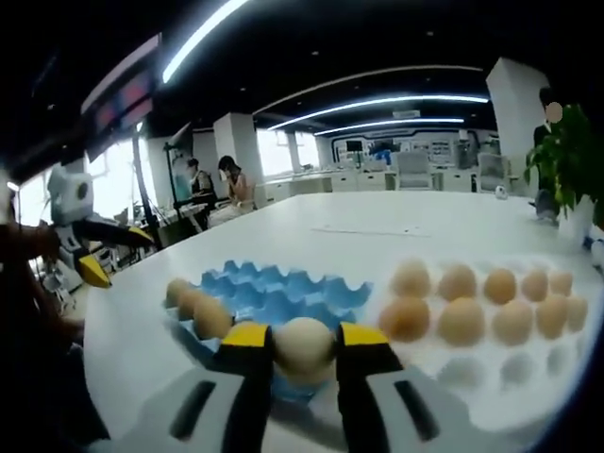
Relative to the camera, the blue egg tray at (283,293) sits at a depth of 20.0 cm.
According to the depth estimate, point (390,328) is 12.6 cm from the camera.
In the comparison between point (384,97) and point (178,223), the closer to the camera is point (178,223).
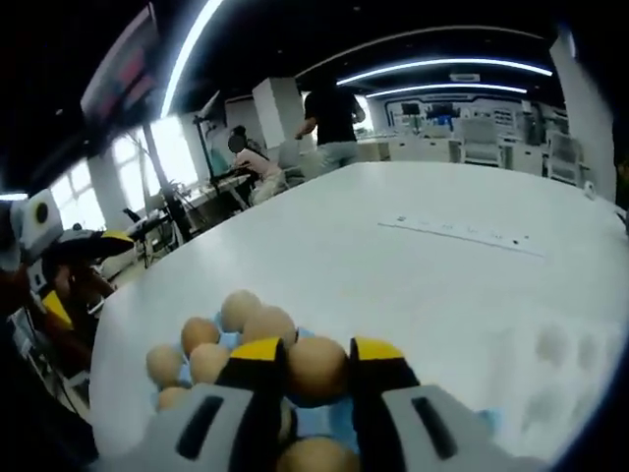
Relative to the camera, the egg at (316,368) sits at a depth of 8.6 cm.
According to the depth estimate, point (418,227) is 29.6 cm from the camera.
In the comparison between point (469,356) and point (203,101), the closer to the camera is point (469,356).
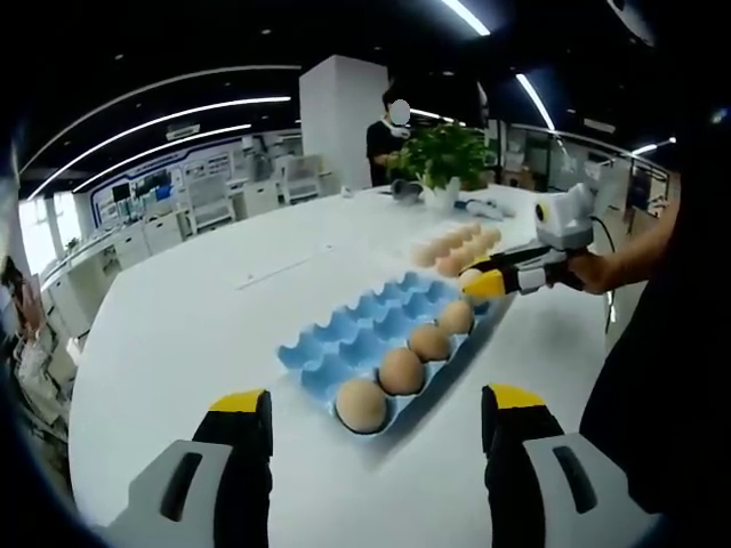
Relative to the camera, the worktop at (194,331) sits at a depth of 30.6 cm.
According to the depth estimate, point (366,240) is 58.9 cm from the camera.
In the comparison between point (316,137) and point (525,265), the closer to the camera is point (525,265).
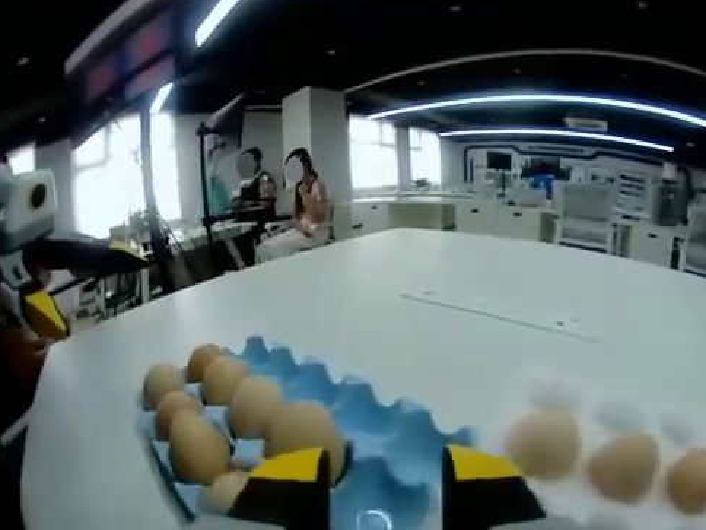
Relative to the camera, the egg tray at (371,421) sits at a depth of 18.3 cm.
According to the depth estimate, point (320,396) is 21.4 cm from the camera.
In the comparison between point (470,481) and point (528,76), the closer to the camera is point (470,481).
